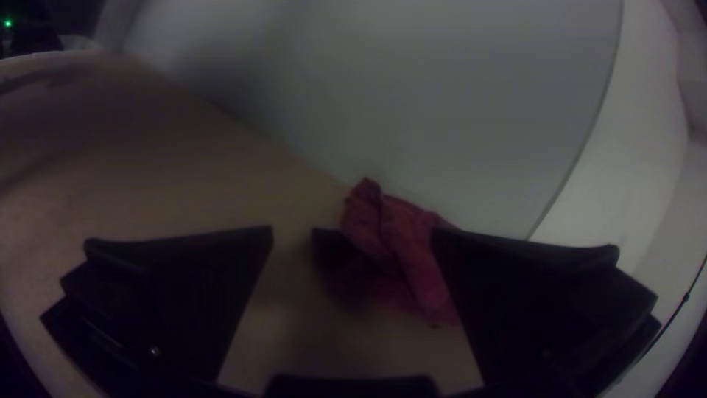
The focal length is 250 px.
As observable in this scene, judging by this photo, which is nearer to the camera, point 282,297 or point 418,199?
point 282,297

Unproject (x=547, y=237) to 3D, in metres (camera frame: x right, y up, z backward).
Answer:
(0.662, -0.236, -0.657)

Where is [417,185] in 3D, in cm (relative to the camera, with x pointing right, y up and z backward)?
(17.4, -4.5, -67.9)

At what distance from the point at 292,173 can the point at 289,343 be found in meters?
0.348

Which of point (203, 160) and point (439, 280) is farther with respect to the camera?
point (203, 160)

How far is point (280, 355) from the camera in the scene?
16.5cm

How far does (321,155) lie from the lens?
694mm

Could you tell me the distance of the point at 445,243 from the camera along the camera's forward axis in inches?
3.59

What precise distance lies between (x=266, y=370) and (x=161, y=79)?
765 mm

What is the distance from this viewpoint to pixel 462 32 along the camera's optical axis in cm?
55.4

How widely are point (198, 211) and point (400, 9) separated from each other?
63.6cm

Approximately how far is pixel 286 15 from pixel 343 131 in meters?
0.380

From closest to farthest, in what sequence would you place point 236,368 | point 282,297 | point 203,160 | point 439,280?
point 236,368 → point 282,297 → point 439,280 → point 203,160

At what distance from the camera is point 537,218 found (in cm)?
65.0

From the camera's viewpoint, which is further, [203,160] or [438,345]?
[203,160]

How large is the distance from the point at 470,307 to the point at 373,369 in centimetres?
19.0

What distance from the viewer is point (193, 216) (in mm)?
250

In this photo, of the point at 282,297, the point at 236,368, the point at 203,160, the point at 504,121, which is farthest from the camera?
the point at 504,121

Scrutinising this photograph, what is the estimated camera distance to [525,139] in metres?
0.600

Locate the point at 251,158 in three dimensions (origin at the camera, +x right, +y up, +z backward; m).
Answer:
(-0.194, 0.019, -0.451)

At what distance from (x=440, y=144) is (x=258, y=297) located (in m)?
0.569

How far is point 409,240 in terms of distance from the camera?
307mm

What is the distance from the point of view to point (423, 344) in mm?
244
